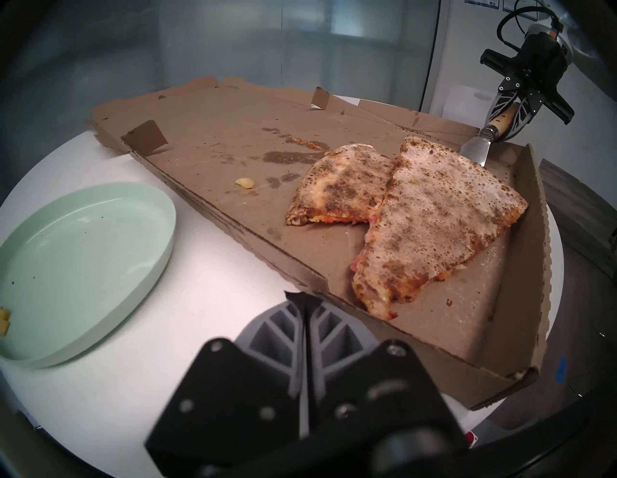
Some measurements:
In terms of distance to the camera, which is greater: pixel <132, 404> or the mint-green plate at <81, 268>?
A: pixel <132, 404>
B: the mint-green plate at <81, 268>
B
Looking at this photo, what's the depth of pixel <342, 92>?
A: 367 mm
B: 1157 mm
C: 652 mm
B
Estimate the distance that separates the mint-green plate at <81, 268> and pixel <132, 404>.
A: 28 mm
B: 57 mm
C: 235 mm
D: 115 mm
D
